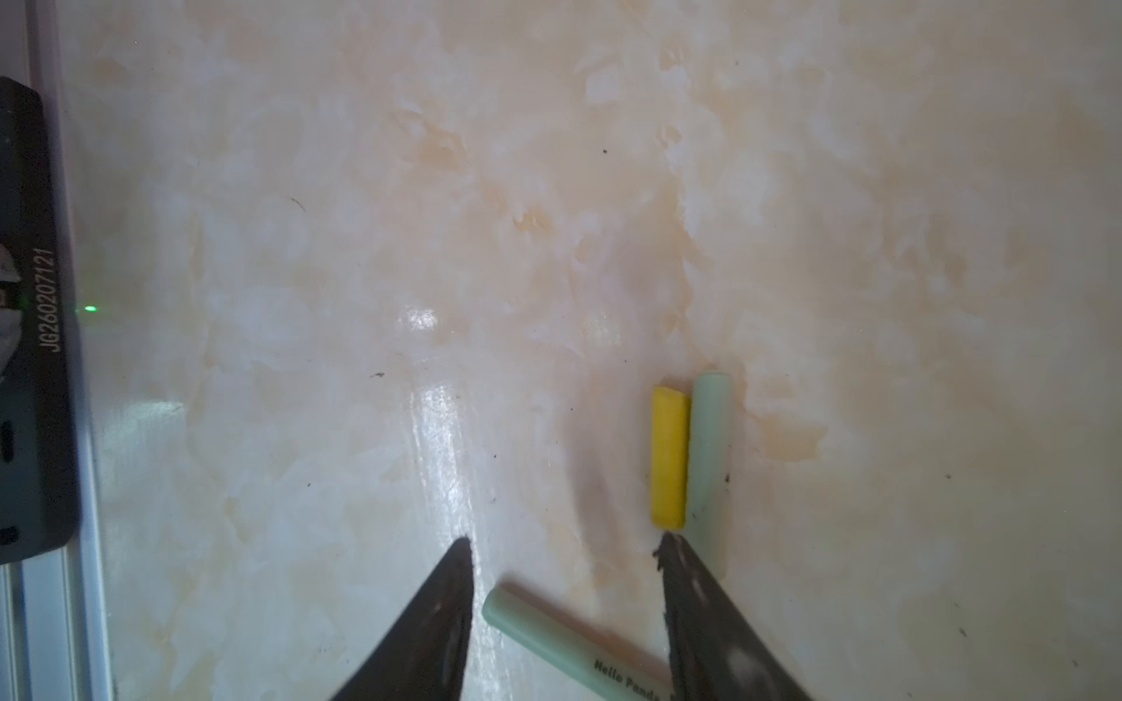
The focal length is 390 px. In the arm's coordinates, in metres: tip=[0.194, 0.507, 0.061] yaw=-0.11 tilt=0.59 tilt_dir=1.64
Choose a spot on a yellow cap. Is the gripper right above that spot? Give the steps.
Yellow cap: pixel (668, 402)
Where the gripper would land: (577, 501)
Error right in the picture ≈ 0.031 m
Error up in the picture ≈ 0.033 m
Picture right, in the arm's axes = (cos(yaw), sin(yaw)) = (cos(-0.11), sin(-0.11)) = (0.994, -0.110)
Picture up, in the arm's axes = (-sin(yaw), cos(yaw)) = (0.110, 0.994)
Move = error right × picture right + error up × picture up = 0.031 × (0.994, -0.110) + 0.033 × (0.110, 0.994) = (0.034, 0.029) m
New position = tip + move = (0.194, 0.507) + (0.034, 0.029) = (0.228, 0.536) m
Length of the move = √(0.034² + 0.029²) = 0.045 m
Lined up (within 0.02 m)? 0.045 ≥ 0.02, so no
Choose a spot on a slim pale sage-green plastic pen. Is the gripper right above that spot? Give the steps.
Slim pale sage-green plastic pen: pixel (613, 677)
Where the gripper would land: (577, 501)
Error right in the picture ≈ 0.011 m
Error up in the picture ≈ -0.049 m
Picture right, in the arm's axes = (cos(yaw), sin(yaw)) = (cos(-0.11), sin(-0.11)) = (0.994, -0.110)
Picture up, in the arm's axes = (-sin(yaw), cos(yaw)) = (0.110, 0.994)
Move = error right × picture right + error up × picture up = 0.011 × (0.994, -0.110) + (-0.049) × (0.110, 0.994) = (0.006, -0.050) m
New position = tip + move = (0.194, 0.507) + (0.006, -0.050) = (0.200, 0.457) m
Length of the move = √(0.006² + (-0.050)²) = 0.050 m
Lined up (within 0.02 m)? 0.050 ≥ 0.02, so no
